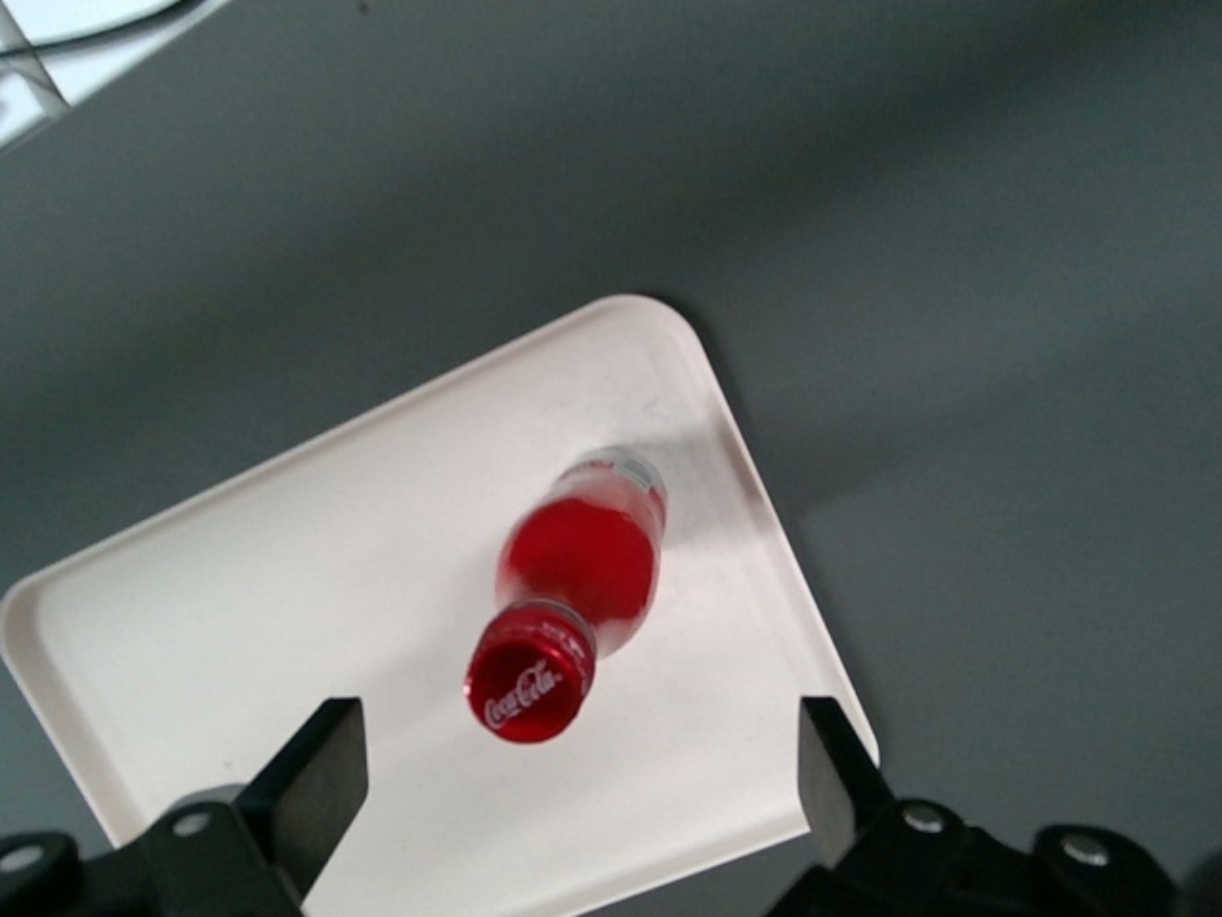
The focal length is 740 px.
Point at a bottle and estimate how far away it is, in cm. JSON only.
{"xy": [579, 558], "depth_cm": 21.6}
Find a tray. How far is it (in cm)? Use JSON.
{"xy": [172, 650], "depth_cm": 35.9}
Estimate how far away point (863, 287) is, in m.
0.314
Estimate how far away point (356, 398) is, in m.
0.333
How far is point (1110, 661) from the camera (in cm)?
33.6
